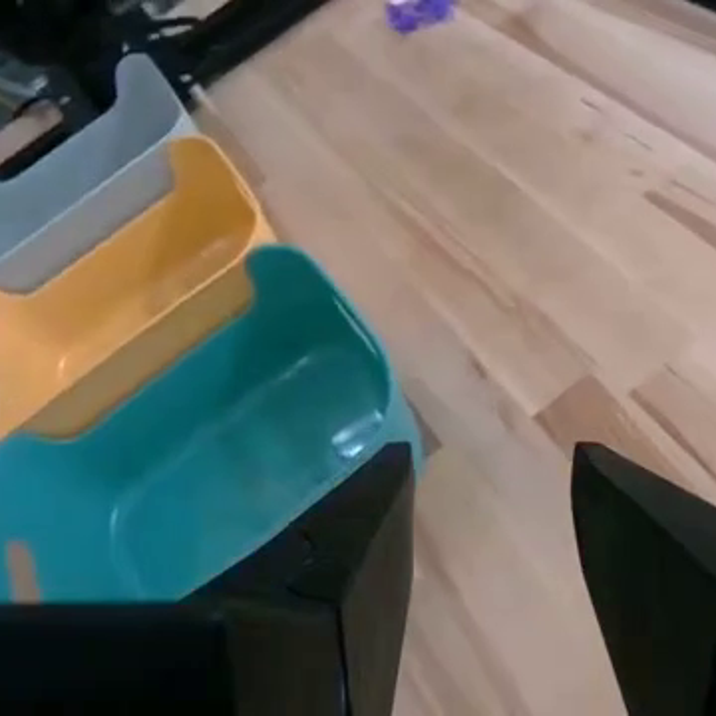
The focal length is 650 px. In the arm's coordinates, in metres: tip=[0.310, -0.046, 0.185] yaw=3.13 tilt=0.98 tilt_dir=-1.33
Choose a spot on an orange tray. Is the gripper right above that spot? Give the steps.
Orange tray: pixel (56, 349)
Going straight down, the gripper lands at: (632, 646)
Gap right in the image ≈ -0.360 m
Gap up in the image ≈ 0.204 m
Image right, in the arm's axes = (cos(yaw), sin(yaw)) = (cos(3.13), sin(3.13)) = (-1.000, 0.012)
Image up, in the arm's axes = (-sin(yaw), cos(yaw)) = (-0.012, -1.000)
Move = gap right × image right + gap up × image up = -0.360 × (-1.000, 0.012) + 0.204 × (-0.012, -1.000) = (0.358, -0.208) m
Target = tip + move = (0.310, -0.046) + (0.358, -0.208) = (0.668, -0.254) m
Length of the move = √(0.358² + (-0.208)²) = 0.414 m
Lined up (within 0.02 m)? 0.414 ≥ 0.02, so no
